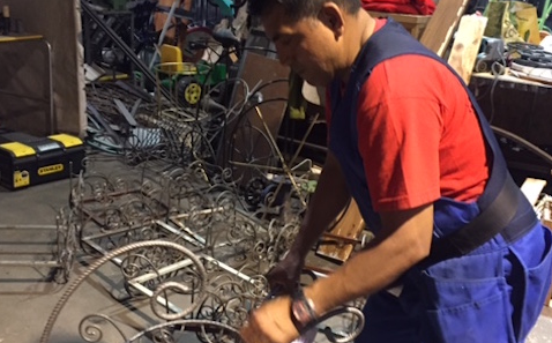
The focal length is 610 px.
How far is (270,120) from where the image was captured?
370cm

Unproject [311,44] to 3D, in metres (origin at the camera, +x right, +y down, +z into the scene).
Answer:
(0.06, -0.23, 1.09)

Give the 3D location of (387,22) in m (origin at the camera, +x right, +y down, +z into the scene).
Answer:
(0.22, -0.29, 1.17)

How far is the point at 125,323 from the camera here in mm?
2395

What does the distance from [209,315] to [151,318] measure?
10.4 inches

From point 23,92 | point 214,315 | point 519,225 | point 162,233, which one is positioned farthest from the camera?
point 23,92

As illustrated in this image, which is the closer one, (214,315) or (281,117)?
(214,315)

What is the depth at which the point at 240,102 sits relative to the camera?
12.8 ft

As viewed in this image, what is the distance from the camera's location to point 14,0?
13.8 feet

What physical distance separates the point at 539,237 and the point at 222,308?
1.21 metres

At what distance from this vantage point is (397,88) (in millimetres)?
1002

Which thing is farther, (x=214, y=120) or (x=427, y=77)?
(x=214, y=120)

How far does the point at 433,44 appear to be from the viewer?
3.07m

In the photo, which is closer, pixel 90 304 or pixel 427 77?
pixel 427 77

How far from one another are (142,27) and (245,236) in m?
4.33

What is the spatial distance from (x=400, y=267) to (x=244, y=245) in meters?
2.03

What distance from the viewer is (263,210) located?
3.21 meters

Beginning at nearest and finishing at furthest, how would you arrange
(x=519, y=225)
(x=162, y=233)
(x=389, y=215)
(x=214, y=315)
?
(x=389, y=215)
(x=519, y=225)
(x=214, y=315)
(x=162, y=233)

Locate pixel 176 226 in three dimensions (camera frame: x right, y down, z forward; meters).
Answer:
(-0.50, 0.28, 3.08)

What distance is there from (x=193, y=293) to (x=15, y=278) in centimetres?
95

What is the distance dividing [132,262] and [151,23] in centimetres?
507

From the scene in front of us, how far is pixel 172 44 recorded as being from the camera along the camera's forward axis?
6.61m

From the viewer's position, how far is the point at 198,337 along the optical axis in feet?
7.51
